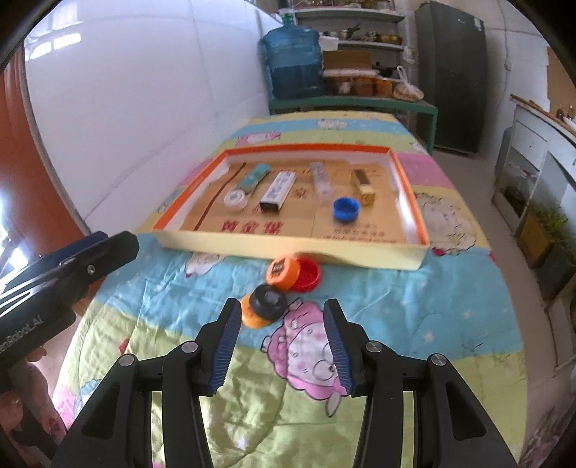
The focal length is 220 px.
far object the round orange plastic lid at <283, 271> vs point <343, 403>: the round orange plastic lid at <283, 271>
spatial distance the shallow orange-rimmed cardboard tray at <288, 248> to the round orange plastic lid at <283, 271>: 2.7 cm
dist point <279, 355> to point <343, 403>: 6.1 cm
distance camera to the shallow orange-rimmed cardboard tray at <288, 248>: 20.1 cm
point <242, 377> depth from viewpoint: 14.3 cm
farther target (point <291, 267>, point <179, 70>): point <179, 70>
estimated depth of point <130, 349>: 16.3 cm
